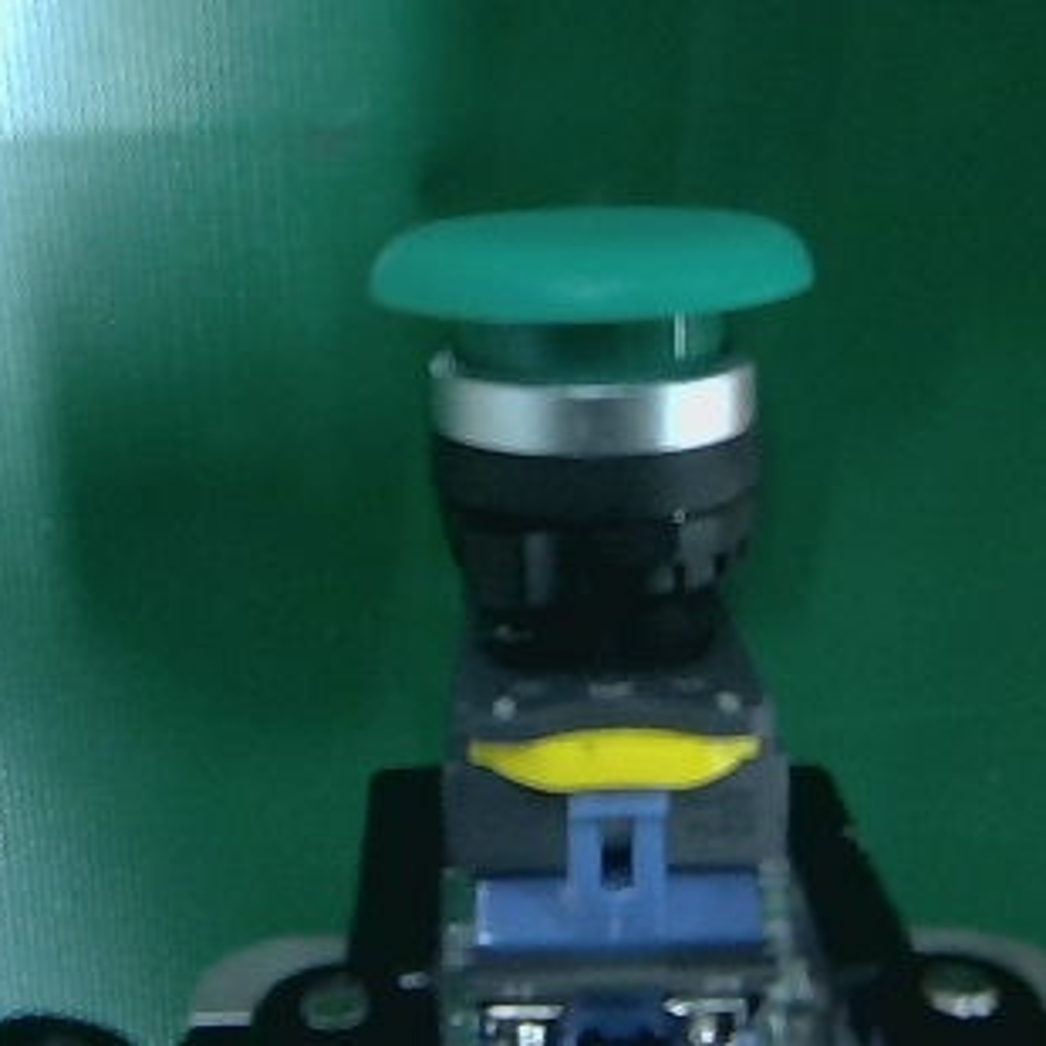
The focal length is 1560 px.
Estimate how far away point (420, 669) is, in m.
0.178
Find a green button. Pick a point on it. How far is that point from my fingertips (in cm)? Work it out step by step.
Where the fingertips would meet: at (596, 864), depth ≈ 16.0 cm
Green button: at (568, 264), depth ≈ 13.6 cm
Forward = object depth − fingertip depth = 13.6 − 16.0 = -2.4 cm
Right of the fingertips ≈ -0.4 cm
Down from the fingertips ≈ -6.1 cm
Total distance = √(forward² + right² + down²) = √((-2.4)² + (-0.4)² + (-6.1)²) = 6.6 cm
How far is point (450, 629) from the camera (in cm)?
17.7
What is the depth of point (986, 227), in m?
0.173
